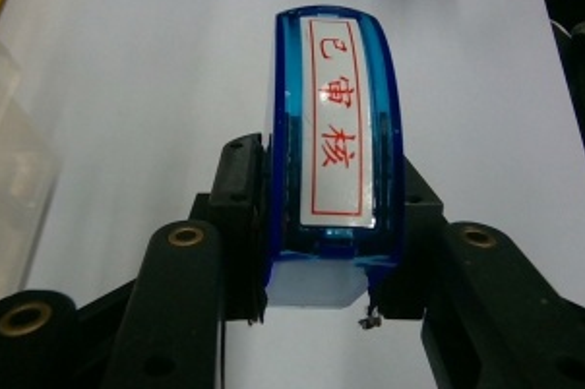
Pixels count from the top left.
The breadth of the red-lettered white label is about 12mm.
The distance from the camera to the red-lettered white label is 73mm.
